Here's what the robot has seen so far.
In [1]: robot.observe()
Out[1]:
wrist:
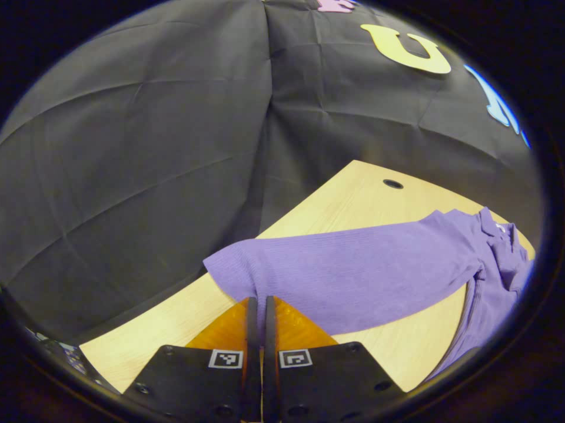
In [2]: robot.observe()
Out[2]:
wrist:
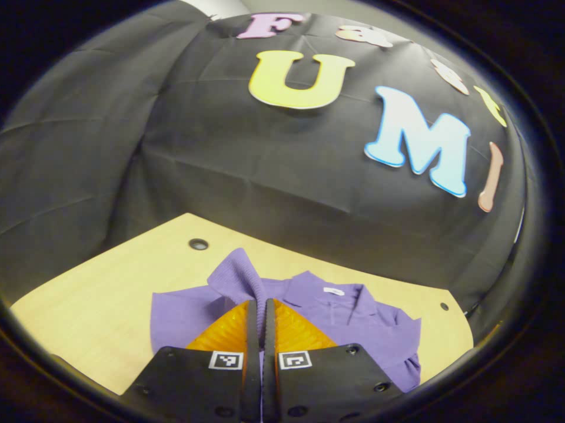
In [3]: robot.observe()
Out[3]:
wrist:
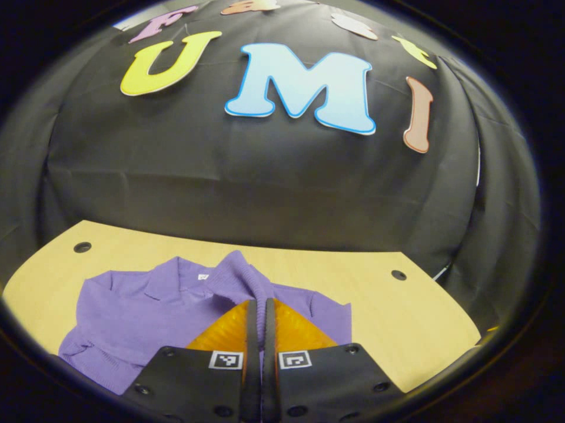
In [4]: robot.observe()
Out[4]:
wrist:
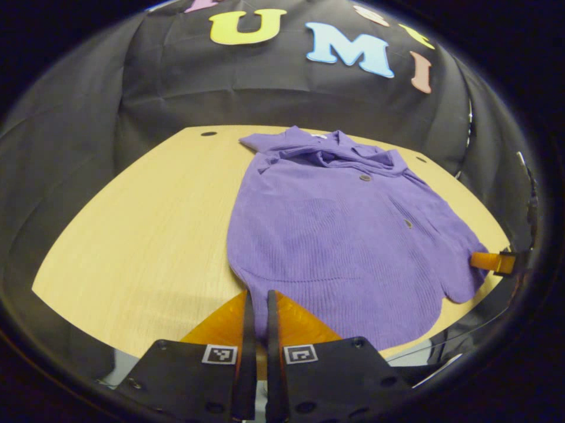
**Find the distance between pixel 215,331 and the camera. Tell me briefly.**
It's about 78mm away.

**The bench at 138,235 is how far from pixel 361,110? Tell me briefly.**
879mm

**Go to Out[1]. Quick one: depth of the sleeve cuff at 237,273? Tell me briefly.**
That's 169mm.

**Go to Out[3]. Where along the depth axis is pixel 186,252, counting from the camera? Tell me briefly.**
The depth is 405mm.

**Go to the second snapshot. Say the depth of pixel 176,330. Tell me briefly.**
It's 190mm away.

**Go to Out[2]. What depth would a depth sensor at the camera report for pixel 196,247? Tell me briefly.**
About 443mm.

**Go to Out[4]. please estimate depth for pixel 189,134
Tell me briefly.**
Roughly 589mm.

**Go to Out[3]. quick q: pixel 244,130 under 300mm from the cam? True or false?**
false

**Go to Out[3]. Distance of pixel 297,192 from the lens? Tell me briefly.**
Looks like 452mm.

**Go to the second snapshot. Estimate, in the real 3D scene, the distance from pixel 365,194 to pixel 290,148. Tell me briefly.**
My estimate is 249mm.

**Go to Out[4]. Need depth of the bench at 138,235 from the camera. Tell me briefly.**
I'd estimate 197mm.

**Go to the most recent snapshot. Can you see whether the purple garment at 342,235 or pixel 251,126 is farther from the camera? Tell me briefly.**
Pixel 251,126 is further away.

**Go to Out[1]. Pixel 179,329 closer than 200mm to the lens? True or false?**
true

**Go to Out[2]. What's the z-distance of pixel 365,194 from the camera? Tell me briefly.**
484mm, roughly.

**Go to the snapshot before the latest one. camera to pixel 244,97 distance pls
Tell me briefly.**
Around 347mm.

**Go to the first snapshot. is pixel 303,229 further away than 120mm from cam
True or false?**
true

